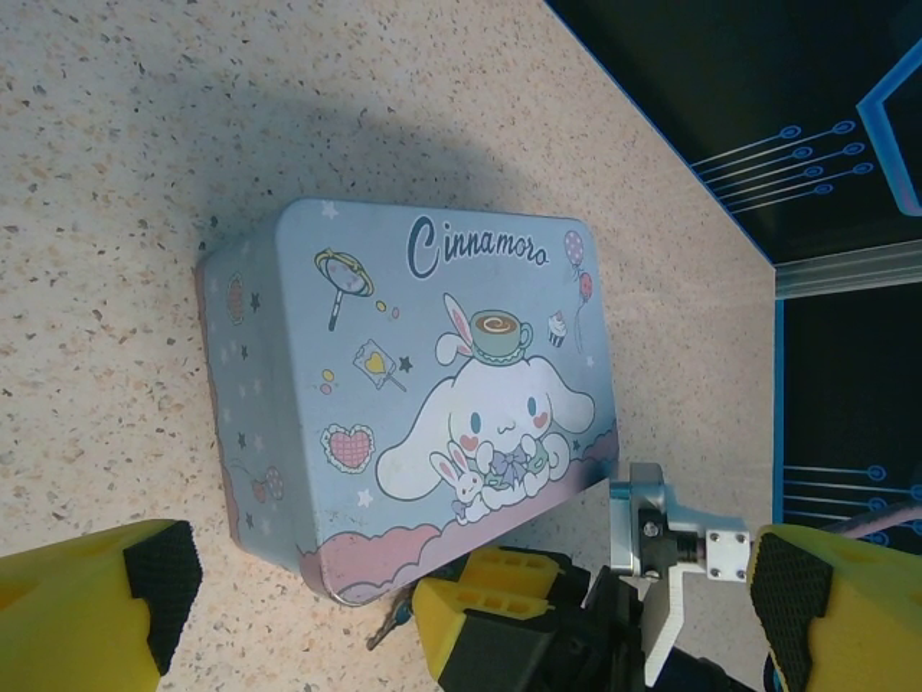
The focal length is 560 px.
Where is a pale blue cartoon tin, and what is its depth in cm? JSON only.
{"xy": [434, 391], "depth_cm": 20.2}
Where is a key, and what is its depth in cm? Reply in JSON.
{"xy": [386, 629], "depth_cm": 26.5}
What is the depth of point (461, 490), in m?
0.207
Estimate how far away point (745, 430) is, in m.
0.610
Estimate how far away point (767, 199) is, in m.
0.630
